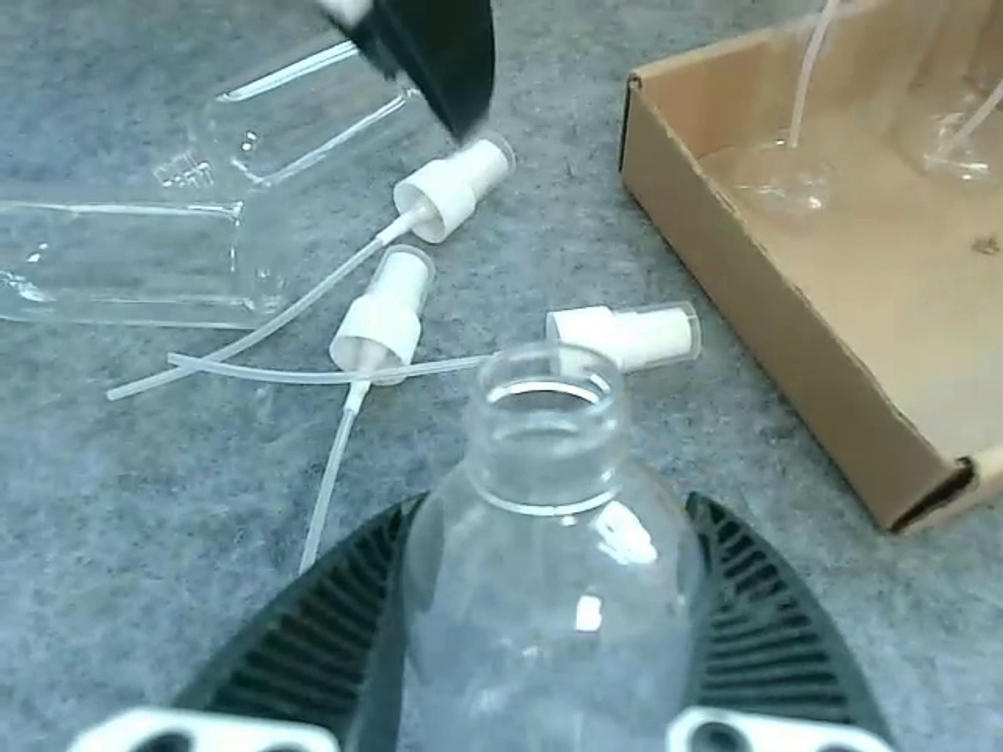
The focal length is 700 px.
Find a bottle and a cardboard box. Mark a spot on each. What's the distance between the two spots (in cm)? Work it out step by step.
Bottle: pixel (555, 596), depth ≈ 10.1 cm
Cardboard box: pixel (869, 309), depth ≈ 22.1 cm
Offset in the image plane ≈ 11.6 cm
Depth offset = 22.1 − 10.1 = 12.0 cm
Total distance = √(offset in the image plane² + depth offset²) = √(11.6² + 12.0²) = 16.7 cm
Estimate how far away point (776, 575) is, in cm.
10.1
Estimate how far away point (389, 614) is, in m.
0.101
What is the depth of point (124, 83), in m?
0.299
